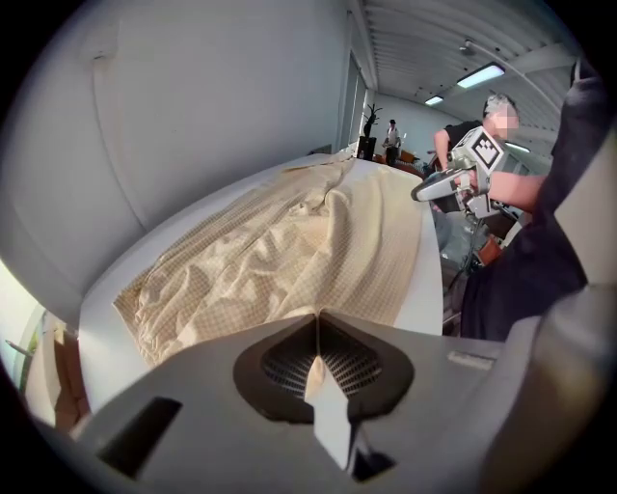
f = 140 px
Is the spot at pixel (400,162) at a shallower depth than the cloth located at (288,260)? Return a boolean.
false
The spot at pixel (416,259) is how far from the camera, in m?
The camera is 0.229 m from the spot at pixel (416,259).
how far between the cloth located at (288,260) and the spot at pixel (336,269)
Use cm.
Roughly 6.9 cm in a straight line.
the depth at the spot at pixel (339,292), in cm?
Around 17.9 cm.
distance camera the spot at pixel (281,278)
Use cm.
18.1 cm or so.
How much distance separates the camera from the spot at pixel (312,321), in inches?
It's about 3.8 in away.
